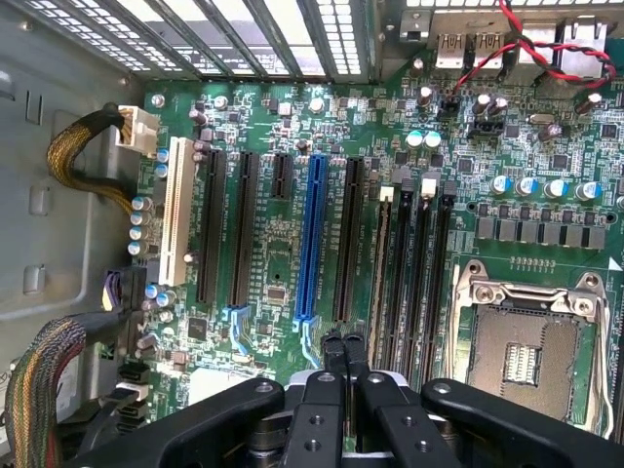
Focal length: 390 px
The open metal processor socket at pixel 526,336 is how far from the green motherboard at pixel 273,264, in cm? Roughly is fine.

My estimate is 14 centimetres.

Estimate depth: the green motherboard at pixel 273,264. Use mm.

About 225 millimetres from the camera.

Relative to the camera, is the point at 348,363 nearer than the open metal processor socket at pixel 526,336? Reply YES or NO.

YES

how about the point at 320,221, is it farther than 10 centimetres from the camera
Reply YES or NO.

YES

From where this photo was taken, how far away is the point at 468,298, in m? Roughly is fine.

0.20 metres from the camera.

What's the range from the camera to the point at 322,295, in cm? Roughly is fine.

I'd estimate 22 centimetres.

